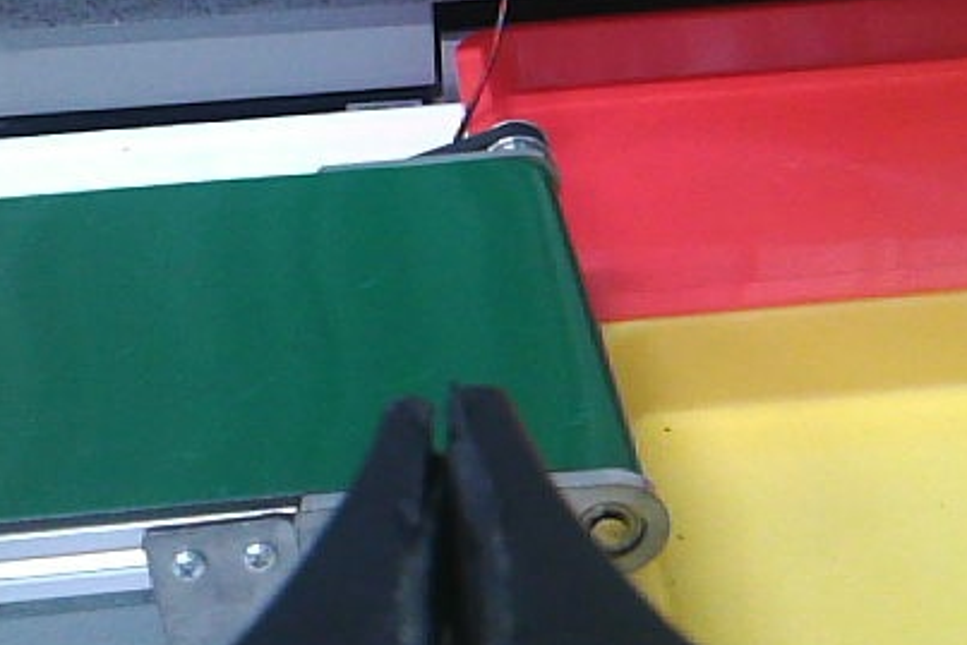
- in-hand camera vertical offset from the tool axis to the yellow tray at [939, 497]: down 5.4 inches
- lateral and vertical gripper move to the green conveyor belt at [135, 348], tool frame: left 3.3 inches, then down 3.3 inches
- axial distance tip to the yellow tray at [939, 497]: 7.4 inches
